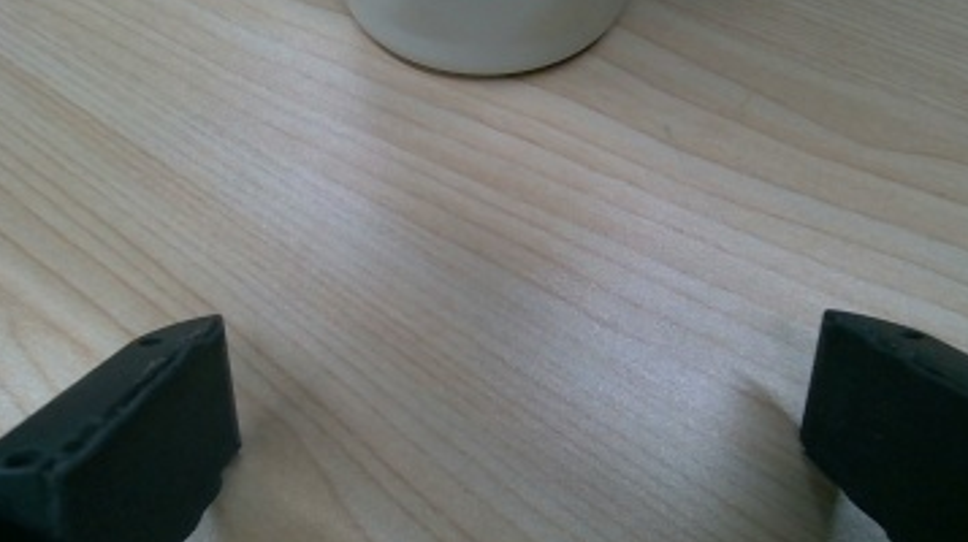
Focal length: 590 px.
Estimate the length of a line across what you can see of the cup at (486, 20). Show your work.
Actual size ≈ 5.9 cm
Endpoints: (359, 20), (614, 20)
Size in pixels = 614 - 359 = 255 px
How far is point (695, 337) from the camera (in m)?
0.105
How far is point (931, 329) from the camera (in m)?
0.106
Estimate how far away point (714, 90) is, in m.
0.132
